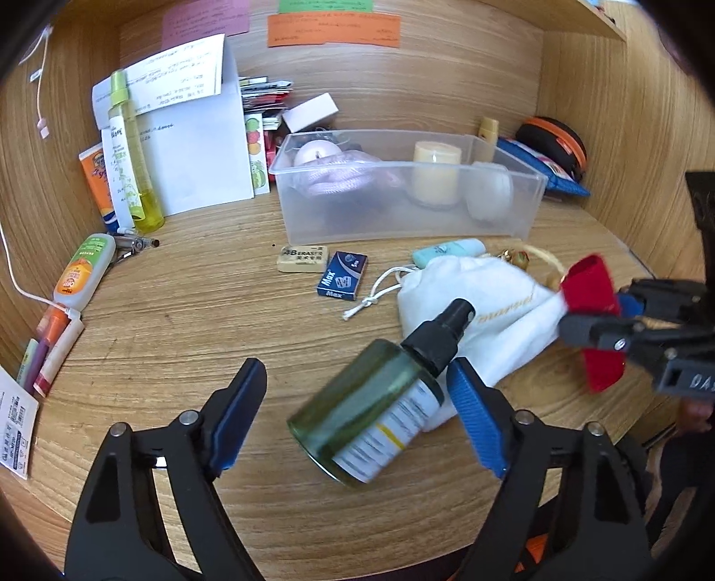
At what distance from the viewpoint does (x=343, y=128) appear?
40.2 cm

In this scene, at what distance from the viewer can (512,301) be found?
13.0cm

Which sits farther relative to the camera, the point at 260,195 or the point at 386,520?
the point at 260,195

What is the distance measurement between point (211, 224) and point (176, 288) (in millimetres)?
109

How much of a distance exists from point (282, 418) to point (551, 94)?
665mm

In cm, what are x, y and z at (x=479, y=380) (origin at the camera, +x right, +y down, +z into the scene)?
(4.4, 3.3, 8.9)

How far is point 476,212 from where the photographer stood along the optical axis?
23.8 cm

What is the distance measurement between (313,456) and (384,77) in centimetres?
49.1

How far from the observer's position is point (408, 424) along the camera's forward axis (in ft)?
0.29

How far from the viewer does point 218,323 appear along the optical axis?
0.564 feet

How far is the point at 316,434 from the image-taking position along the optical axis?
85 mm

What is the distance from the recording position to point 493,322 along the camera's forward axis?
0.13m

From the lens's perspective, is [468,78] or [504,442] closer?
[504,442]

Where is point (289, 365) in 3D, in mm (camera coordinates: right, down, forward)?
(-39, 44, 151)

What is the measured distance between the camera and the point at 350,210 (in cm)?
22.4

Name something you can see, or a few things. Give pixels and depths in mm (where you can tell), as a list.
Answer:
- white drawstring bag (491,287): 137 mm
- pale mint tube (449,253)
- clear plastic bin (514,214)
- cream candle (436,171): 203 mm
- green glass spray bottle (371,411)
- eraser (303,258): 209 mm

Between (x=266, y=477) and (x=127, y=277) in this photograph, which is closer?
(x=266, y=477)

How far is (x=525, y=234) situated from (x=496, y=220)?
0.05 m
